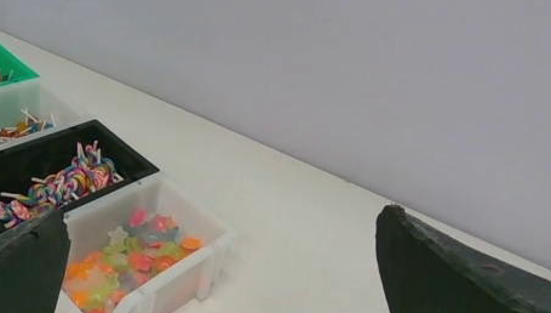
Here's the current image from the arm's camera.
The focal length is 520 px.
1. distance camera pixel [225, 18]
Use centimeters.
The depth is 72.7 cm.
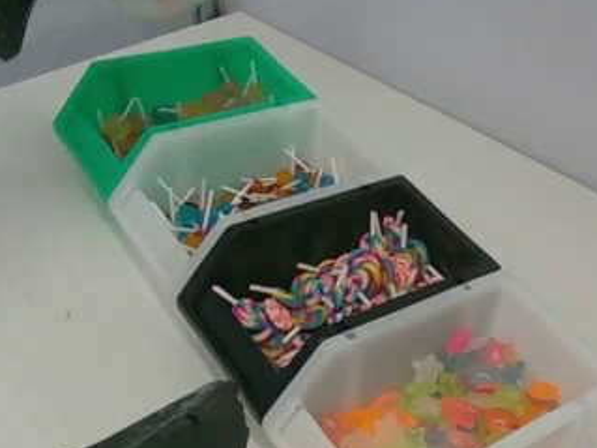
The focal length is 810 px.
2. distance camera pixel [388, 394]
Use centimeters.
The depth is 52.1 cm.
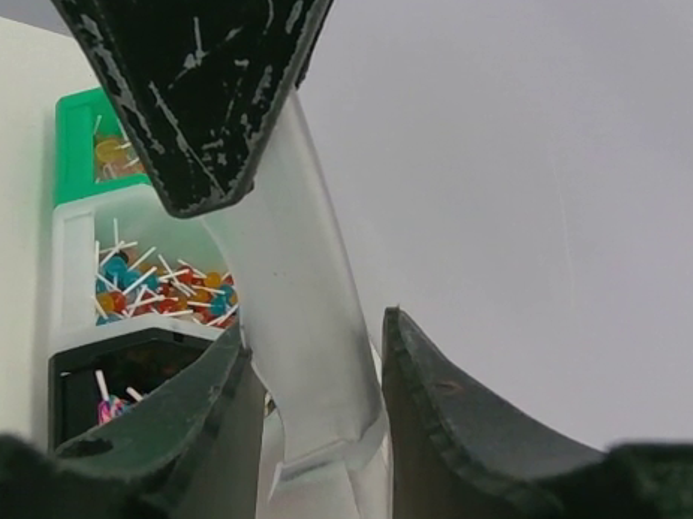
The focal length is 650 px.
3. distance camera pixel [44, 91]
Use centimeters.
The depth is 56.5 cm.
